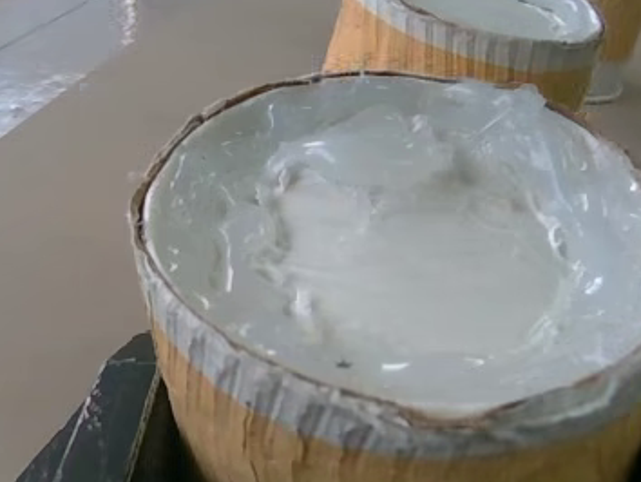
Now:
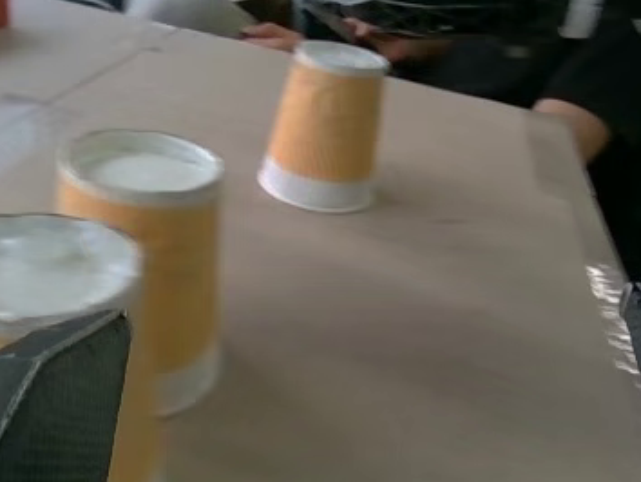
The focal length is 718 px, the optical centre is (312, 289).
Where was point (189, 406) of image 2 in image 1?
hidden
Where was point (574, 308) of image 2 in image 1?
out of view
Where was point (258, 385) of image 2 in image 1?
hidden
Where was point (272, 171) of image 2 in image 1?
hidden
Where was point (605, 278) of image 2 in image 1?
out of view
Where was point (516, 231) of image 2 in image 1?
out of view
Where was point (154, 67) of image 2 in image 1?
out of view
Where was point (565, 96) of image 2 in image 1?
out of view
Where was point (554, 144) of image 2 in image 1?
out of view
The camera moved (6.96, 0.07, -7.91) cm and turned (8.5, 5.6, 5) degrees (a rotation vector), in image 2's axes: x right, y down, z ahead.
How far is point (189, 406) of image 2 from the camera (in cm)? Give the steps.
In image 1: hidden, so can't triangulate
Estimated depth ≈ 25.8 cm
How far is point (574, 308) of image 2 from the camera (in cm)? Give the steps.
In image 1: out of view, so can't triangulate
Estimated depth ≈ 37.1 cm
